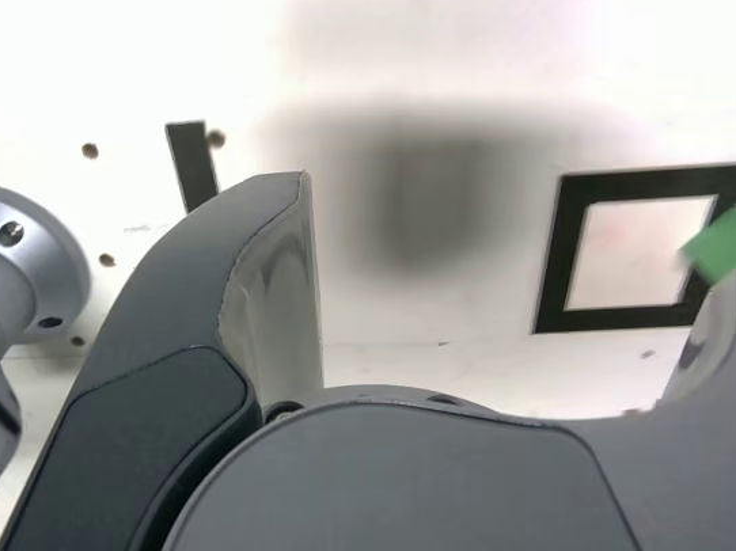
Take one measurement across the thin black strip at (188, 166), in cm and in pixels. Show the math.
Actual size ≈ 1.9 cm
Opposite edges: (175, 169), (211, 161)
Apparent size = √((211 - 175)² + (169 - 161)²) = 37 px
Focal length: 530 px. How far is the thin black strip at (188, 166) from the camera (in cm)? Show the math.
Distance = focal length × actual size / apparent size = 530 × 1.9 / 37 = 27.2 cm
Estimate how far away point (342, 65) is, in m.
0.24
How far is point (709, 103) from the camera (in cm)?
24.0
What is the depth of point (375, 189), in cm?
26.9
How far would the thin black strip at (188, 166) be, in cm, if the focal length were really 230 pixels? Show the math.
Distance = focal length × actual size / apparent size = 230 × 1.9 / 37 = 11.8 cm
